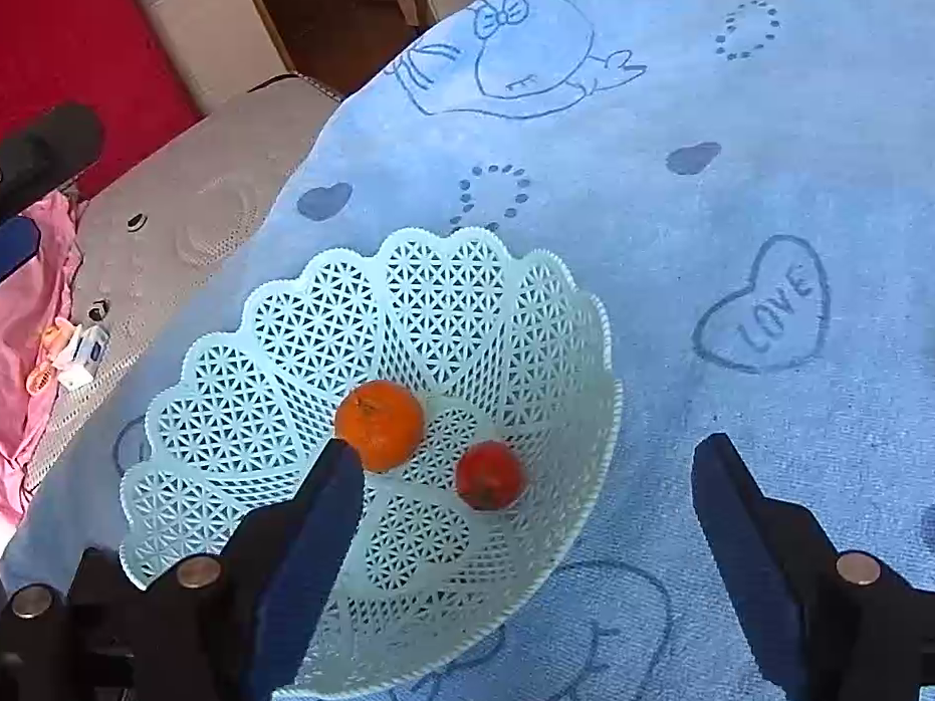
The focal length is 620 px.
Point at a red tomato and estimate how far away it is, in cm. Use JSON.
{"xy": [485, 474], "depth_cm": 22.5}
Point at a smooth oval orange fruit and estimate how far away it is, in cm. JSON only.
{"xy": [380, 420], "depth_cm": 24.2}
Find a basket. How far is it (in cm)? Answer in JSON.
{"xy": [496, 342], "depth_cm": 27.8}
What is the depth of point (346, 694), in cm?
13.8
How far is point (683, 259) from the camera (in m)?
0.30
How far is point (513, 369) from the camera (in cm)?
27.0
